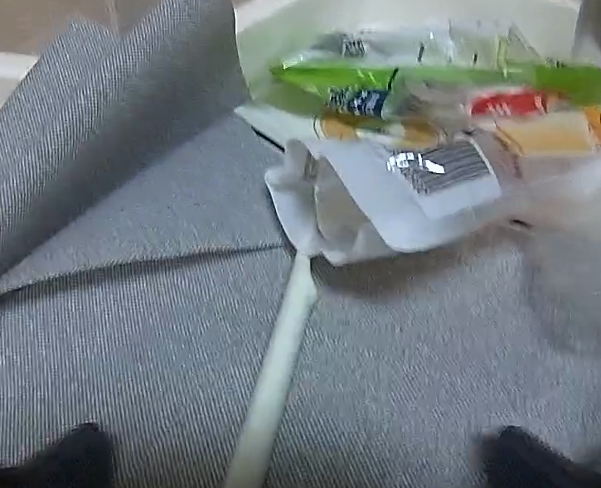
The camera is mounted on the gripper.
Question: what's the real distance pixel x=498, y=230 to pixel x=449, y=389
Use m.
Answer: 0.082 m.

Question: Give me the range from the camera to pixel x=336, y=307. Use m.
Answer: 0.205 m.

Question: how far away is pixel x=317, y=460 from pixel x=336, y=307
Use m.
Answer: 0.059 m.

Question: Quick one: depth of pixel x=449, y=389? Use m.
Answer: 0.178 m.

